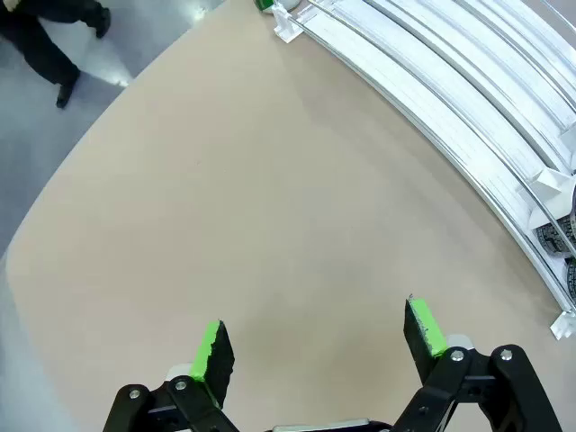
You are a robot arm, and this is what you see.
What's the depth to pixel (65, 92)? roughly 1.378 m
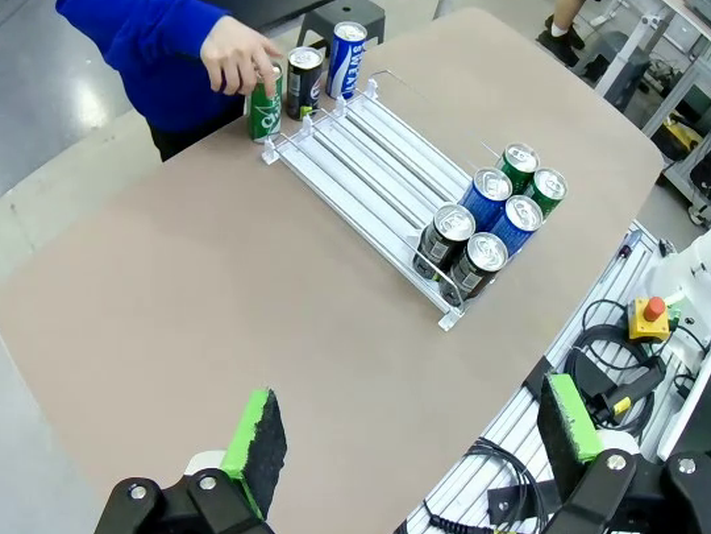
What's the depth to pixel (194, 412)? roughly 0.536 m
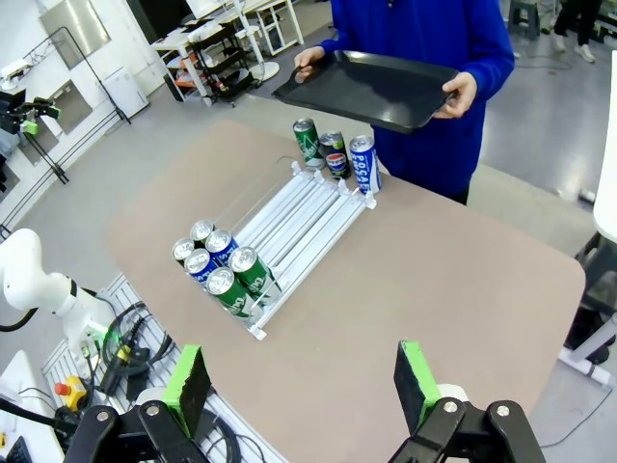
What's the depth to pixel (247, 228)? roughly 0.809 m
